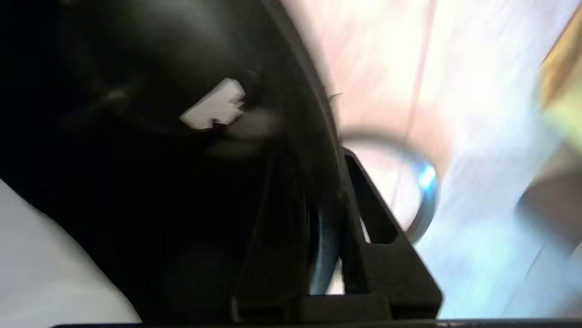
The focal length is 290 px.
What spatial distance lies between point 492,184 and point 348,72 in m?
0.298

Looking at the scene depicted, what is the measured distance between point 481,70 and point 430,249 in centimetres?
30.1

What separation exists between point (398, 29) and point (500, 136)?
0.722ft

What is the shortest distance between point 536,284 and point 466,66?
0.521 metres

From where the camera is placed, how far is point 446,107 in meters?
0.370

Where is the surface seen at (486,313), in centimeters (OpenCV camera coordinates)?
(41.8, 32.1, 62.3)

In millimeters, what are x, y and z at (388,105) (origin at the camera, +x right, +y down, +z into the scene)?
(118, -74, 361)

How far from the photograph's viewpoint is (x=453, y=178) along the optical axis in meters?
0.430

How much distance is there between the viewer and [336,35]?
0.315 m

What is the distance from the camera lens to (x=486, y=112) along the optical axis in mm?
380

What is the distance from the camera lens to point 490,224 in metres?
0.485

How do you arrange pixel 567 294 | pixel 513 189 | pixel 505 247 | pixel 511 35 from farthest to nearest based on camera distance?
pixel 567 294 > pixel 505 247 > pixel 513 189 > pixel 511 35

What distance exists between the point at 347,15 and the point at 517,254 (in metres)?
0.532

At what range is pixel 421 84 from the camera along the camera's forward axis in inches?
13.87

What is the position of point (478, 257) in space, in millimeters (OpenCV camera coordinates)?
(336, 167, 525)

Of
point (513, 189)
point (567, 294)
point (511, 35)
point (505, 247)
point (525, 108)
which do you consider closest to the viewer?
point (511, 35)

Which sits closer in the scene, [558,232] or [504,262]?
[558,232]

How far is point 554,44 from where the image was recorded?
1.118 ft

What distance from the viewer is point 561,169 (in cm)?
43.8

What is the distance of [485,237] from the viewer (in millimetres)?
501

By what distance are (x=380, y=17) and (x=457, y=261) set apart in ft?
1.461

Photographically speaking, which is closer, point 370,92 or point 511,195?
point 370,92

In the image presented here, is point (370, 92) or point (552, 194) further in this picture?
point (552, 194)
